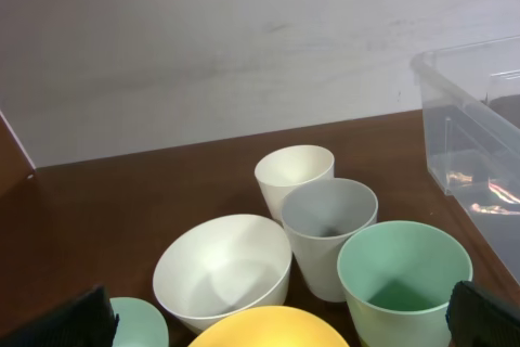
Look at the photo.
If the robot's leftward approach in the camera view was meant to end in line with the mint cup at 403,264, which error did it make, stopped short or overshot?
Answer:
overshot
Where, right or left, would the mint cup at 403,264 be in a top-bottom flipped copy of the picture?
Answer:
right
